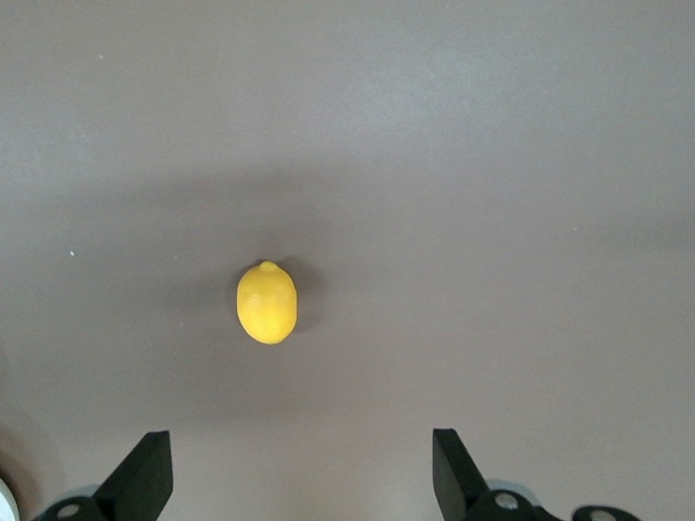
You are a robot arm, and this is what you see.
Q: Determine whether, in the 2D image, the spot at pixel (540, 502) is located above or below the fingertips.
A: below
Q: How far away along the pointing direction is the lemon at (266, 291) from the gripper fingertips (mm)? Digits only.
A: 292
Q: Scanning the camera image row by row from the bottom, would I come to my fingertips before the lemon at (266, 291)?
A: yes
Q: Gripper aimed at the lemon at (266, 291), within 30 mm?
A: no
